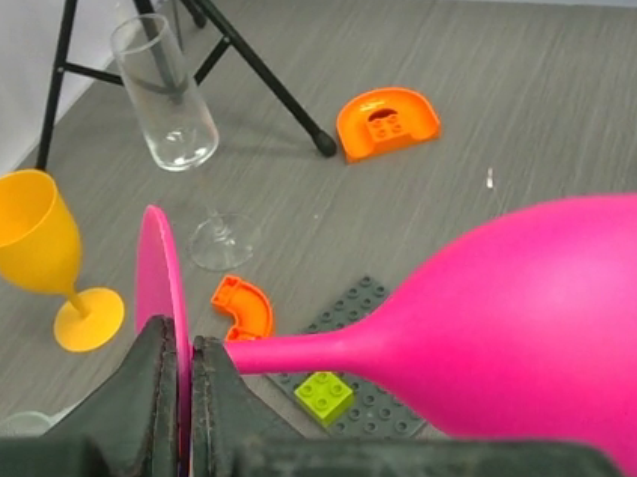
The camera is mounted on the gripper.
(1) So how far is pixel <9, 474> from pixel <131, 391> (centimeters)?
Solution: roughly 6.9 cm
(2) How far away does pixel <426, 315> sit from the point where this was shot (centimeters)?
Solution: roughly 16.5 cm
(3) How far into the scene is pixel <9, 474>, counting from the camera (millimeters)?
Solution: roughly 31 mm
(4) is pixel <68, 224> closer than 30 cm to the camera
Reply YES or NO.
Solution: NO
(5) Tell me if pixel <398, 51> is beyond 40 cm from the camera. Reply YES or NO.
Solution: YES
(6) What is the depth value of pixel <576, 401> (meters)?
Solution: roughly 0.159 m
